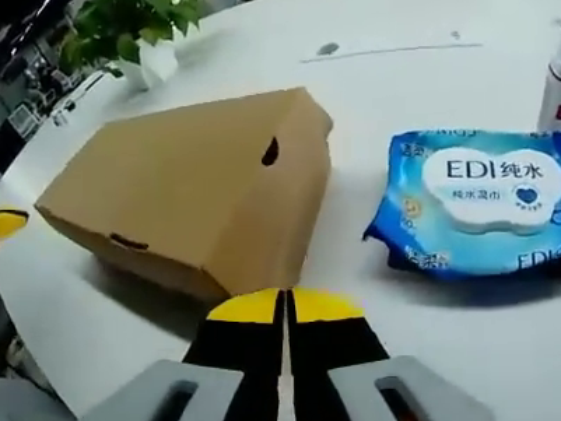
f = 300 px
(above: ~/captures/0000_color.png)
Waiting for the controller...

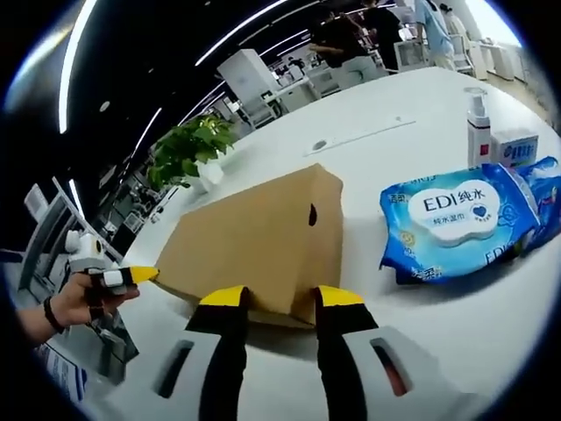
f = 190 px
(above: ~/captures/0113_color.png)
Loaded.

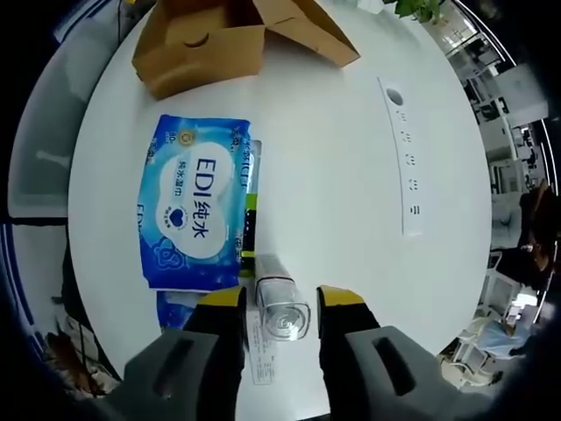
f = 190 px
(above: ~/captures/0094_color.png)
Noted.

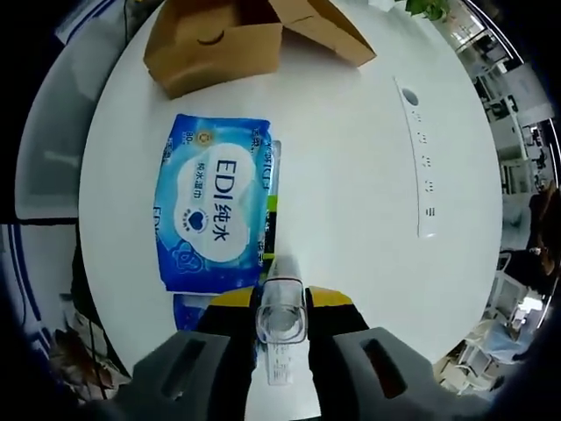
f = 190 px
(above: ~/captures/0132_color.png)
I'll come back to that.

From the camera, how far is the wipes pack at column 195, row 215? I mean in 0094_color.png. approximately 0.155 m
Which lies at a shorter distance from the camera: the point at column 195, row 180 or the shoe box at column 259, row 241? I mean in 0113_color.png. the shoe box at column 259, row 241
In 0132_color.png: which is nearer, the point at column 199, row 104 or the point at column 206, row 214 the point at column 206, row 214
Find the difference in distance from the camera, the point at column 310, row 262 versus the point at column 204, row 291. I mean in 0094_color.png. approximately 0.064 m
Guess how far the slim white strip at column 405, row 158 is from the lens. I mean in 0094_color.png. approximately 0.244 m
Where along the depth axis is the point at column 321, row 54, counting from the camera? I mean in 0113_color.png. approximately 1.570 m
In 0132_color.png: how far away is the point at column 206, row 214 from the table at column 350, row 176 approximately 0.167 m
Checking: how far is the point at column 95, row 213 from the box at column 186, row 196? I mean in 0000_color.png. approximately 0.093 m
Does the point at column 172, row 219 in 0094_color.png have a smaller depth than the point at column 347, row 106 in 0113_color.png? yes
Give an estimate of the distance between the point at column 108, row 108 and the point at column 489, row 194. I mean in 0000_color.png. approximately 0.877 m
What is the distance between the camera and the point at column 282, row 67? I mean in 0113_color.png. approximately 4.427 m
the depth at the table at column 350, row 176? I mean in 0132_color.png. approximately 0.214 m
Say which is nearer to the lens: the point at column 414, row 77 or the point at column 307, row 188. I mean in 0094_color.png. the point at column 307, row 188
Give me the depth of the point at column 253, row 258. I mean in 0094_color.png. approximately 0.201 m
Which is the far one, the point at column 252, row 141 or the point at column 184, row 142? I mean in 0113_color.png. the point at column 252, row 141
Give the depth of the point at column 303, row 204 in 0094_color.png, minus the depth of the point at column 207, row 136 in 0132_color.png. 0.054 m
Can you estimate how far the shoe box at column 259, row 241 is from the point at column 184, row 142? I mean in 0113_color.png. approximately 0.549 m
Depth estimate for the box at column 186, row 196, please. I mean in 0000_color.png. approximately 0.164 m
